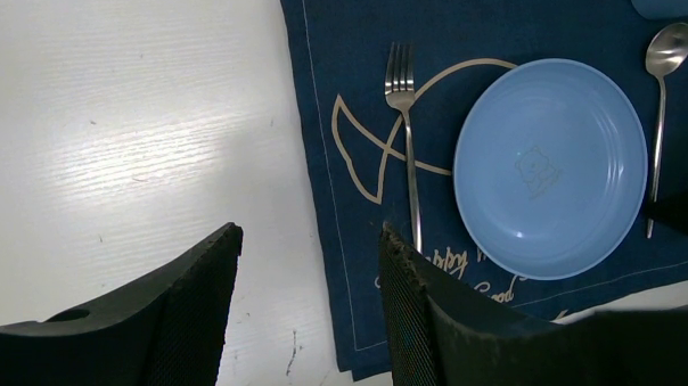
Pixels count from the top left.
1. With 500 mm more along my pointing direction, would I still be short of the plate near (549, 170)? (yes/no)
no
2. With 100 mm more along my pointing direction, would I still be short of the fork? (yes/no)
yes
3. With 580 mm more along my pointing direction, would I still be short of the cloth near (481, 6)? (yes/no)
no
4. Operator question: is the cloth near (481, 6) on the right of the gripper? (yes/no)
yes
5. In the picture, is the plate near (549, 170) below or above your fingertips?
above
